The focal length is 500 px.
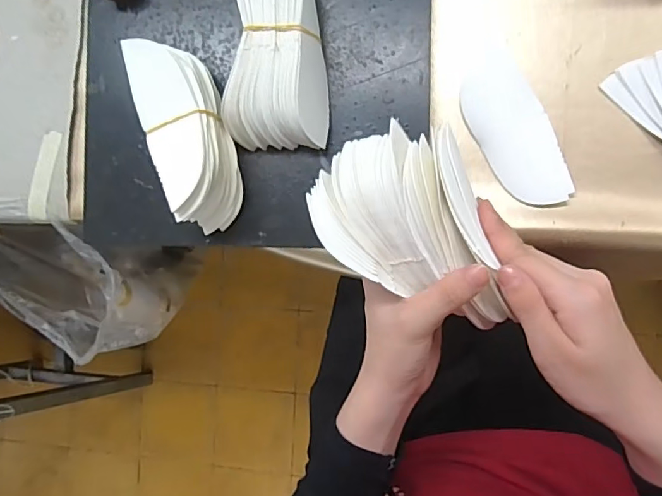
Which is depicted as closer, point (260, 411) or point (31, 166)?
point (31, 166)

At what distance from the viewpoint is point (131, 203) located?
44.4 centimetres

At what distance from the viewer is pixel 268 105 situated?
382 millimetres

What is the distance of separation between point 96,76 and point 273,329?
0.810m

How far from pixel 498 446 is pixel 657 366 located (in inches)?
31.28

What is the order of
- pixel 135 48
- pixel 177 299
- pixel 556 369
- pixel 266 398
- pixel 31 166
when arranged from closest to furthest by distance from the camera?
pixel 556 369 → pixel 135 48 → pixel 31 166 → pixel 177 299 → pixel 266 398

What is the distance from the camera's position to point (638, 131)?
0.383 m

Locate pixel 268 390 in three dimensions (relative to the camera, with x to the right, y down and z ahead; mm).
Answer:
(-149, 341, 1198)

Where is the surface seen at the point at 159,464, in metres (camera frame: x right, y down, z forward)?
(-0.415, 0.526, 1.233)

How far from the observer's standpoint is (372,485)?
34.8 centimetres

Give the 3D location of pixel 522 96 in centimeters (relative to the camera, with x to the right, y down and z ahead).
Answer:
(15.8, -12.6, 40.2)

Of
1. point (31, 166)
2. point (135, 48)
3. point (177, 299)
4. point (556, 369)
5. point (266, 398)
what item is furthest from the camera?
point (266, 398)

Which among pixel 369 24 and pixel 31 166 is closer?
pixel 369 24

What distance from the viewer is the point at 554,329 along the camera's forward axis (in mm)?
272

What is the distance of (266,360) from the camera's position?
118.9 cm

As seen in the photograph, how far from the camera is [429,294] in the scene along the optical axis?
0.290 meters

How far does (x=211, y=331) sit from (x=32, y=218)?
2.399ft

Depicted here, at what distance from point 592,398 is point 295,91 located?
28.5 cm

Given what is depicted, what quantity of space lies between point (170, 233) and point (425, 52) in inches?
10.36

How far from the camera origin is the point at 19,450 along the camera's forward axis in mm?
1257

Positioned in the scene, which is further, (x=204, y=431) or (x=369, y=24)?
(x=204, y=431)

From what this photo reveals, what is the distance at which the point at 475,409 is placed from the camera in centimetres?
51.3

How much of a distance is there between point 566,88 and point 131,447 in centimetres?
125.1
